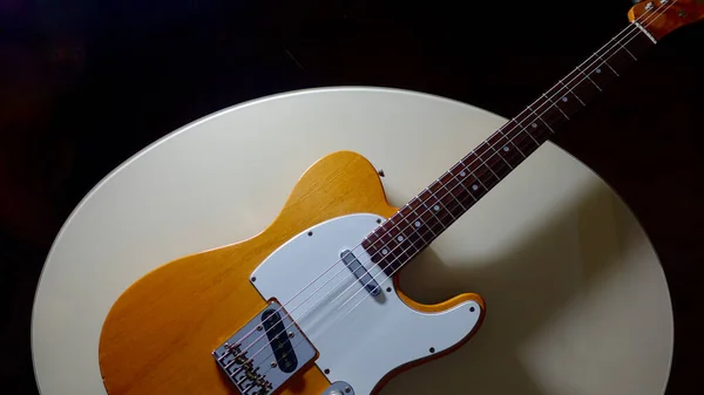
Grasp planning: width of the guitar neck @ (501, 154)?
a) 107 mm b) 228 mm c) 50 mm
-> c) 50 mm
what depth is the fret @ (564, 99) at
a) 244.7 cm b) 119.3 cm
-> b) 119.3 cm
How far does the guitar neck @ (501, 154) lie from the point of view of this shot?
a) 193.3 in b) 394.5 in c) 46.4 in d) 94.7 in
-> c) 46.4 in
